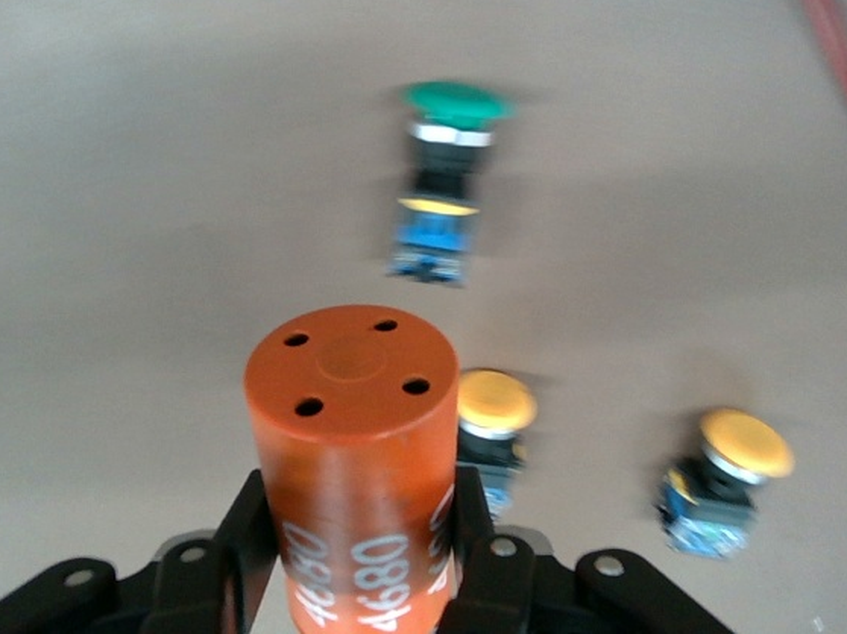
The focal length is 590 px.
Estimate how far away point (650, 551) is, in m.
0.358
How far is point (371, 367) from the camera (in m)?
0.121
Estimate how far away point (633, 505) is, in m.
0.341
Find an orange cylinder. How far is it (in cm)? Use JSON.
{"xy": [351, 475], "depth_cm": 10.9}
